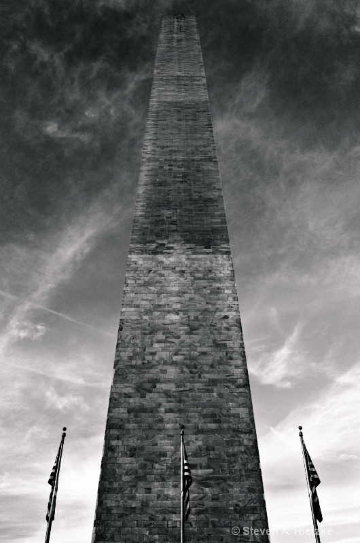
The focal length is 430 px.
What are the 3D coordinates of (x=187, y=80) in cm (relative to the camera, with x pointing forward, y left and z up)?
(1986, -36, 883)

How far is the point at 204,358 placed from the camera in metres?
11.4

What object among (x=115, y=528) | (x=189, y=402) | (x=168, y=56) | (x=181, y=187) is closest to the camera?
(x=115, y=528)

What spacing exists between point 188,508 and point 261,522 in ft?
6.28

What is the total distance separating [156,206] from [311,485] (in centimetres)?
954

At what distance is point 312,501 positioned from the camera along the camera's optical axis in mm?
9070

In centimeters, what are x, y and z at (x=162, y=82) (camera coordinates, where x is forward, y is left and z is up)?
(1978, 80, 870)

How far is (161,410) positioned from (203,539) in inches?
113

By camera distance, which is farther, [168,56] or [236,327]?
[168,56]

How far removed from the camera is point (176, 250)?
13578 millimetres

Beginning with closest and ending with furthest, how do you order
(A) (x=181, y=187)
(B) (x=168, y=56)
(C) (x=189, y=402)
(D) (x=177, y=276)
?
(C) (x=189, y=402), (D) (x=177, y=276), (A) (x=181, y=187), (B) (x=168, y=56)

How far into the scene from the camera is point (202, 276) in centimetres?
1299

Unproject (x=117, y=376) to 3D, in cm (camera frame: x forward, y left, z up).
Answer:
(1114, 163, -272)

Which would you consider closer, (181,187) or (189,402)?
(189,402)

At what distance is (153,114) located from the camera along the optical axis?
1816 centimetres

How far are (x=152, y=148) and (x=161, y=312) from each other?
296 inches

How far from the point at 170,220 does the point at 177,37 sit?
44.7ft

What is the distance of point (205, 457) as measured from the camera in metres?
9.88

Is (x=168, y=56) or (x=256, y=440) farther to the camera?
(x=168, y=56)

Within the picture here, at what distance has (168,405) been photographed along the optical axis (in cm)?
1062

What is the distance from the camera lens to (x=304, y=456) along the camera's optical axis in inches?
382

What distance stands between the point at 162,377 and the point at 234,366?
190 cm

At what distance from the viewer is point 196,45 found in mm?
22094
